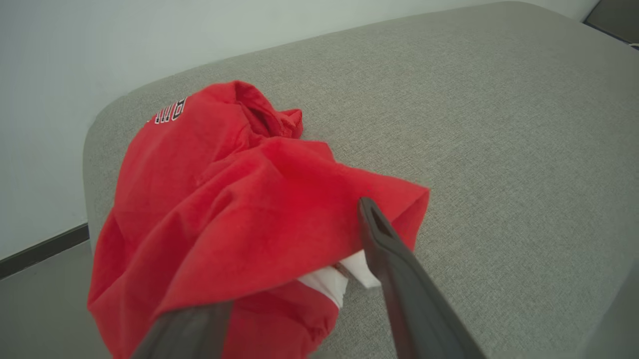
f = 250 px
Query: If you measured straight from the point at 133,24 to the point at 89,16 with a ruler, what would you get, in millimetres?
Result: 51
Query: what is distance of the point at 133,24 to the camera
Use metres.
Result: 0.330
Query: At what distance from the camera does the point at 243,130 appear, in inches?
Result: 5.9
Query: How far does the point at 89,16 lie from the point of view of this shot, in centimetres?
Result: 30.0
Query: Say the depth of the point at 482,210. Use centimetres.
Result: 19.1
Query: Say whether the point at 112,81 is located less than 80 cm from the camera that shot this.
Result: Yes
